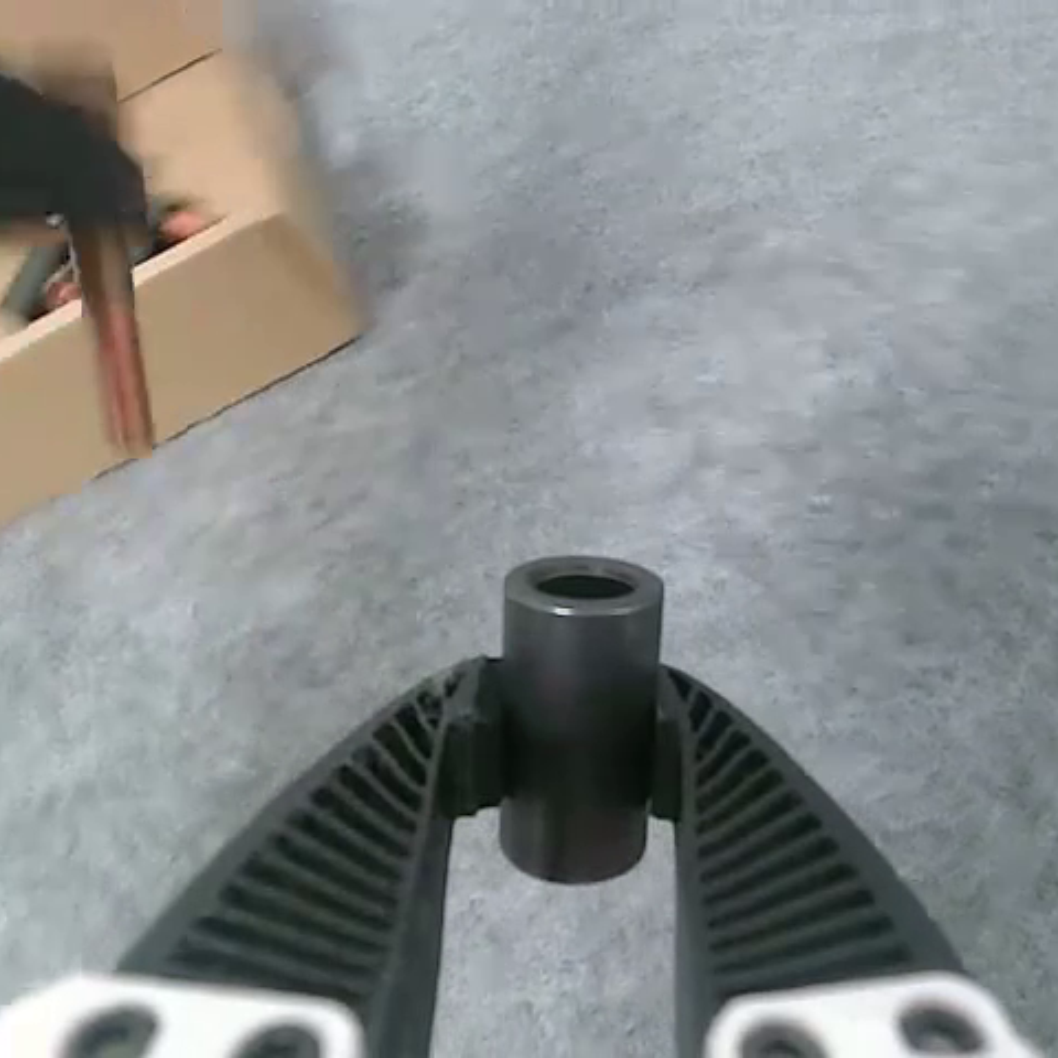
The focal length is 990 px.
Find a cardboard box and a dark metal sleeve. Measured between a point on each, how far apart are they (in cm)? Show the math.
Cardboard box: at (245, 303), depth ≈ 32.2 cm
Dark metal sleeve: at (578, 673), depth ≈ 12.3 cm
Difference across the image ≈ 14.9 cm
Depth difference = 32.2 - 12.3 = 19.9 cm
Straight-line distance = √(difference across the image² + depth difference²) = √(14.9² + 19.9²) = 24.9 cm
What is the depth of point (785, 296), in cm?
32.2
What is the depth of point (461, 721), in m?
0.12
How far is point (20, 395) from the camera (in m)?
0.32
